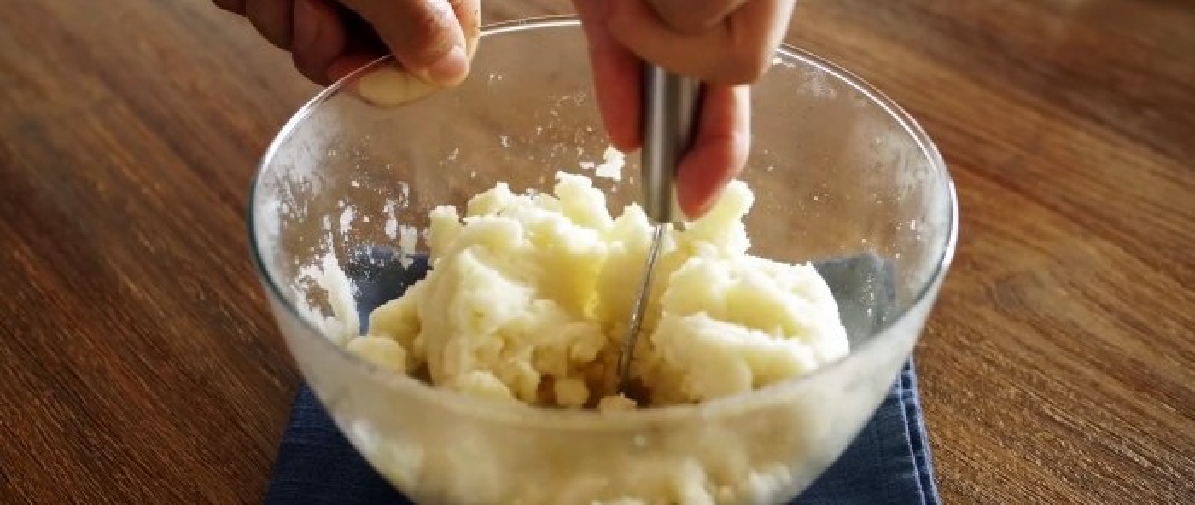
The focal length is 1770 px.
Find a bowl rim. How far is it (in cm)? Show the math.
Location: (594, 415)
Edge pixels: (272, 292), (953, 251)
Span in pixels = √((953 - 272)² + (292 - 251)²) = 682 px
Real span ≈ 22.5 cm
Depth = focal length × real span / span in pixels = 1770 × 22.5 / 682 = 58.4 cm
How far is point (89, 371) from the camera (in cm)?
79.1
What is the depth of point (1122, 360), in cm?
80.2
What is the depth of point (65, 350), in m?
0.802
